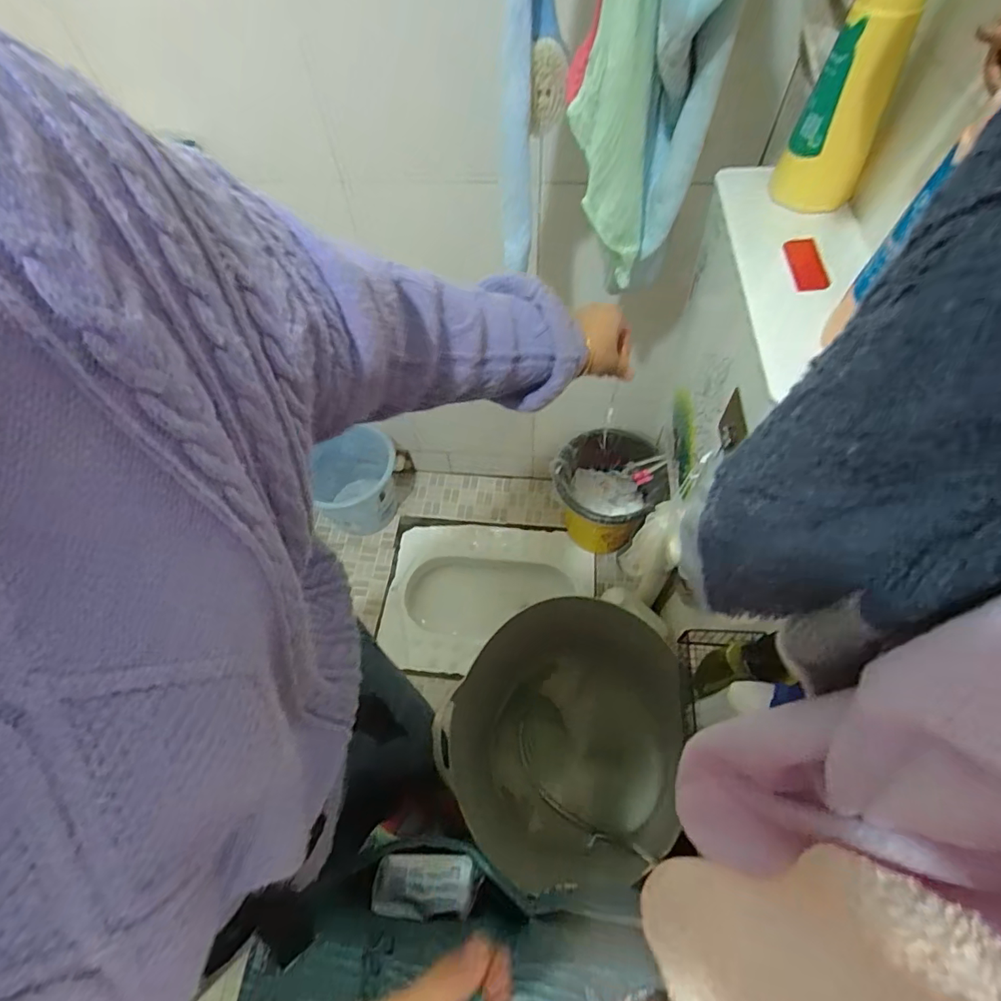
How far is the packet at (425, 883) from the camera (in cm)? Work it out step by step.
Endpoints: (371, 887), (478, 887)
Real size ≈ 12.0 cm
Size in the image = 478 - 371 = 107 px
Focal length ≈ 510 px
Depth = focal length * real size / size in the image = 510 * 12.0 / 107 = 57.2 cm
